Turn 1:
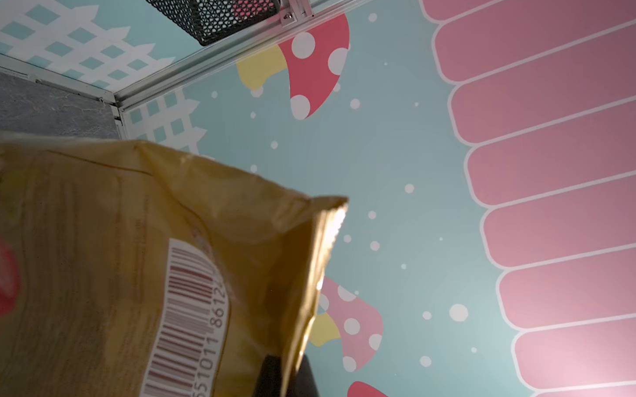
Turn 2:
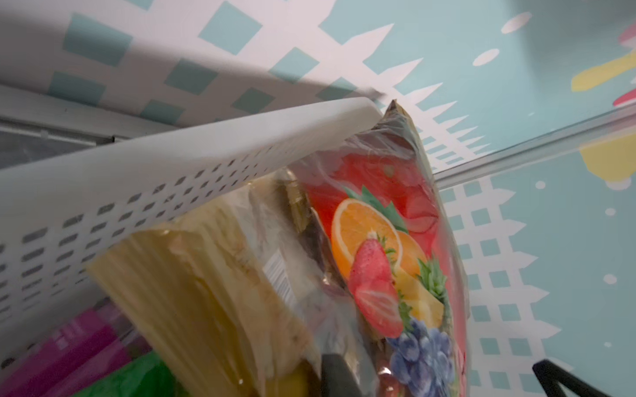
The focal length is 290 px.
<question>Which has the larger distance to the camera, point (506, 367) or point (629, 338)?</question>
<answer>point (506, 367)</answer>
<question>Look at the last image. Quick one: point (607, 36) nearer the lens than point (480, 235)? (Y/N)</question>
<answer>Y.</answer>
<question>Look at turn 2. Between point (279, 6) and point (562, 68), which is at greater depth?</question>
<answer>point (562, 68)</answer>
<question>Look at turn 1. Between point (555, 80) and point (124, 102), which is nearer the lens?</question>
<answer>point (555, 80)</answer>
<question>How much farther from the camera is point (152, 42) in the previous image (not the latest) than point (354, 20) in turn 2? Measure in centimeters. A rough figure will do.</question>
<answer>31</answer>
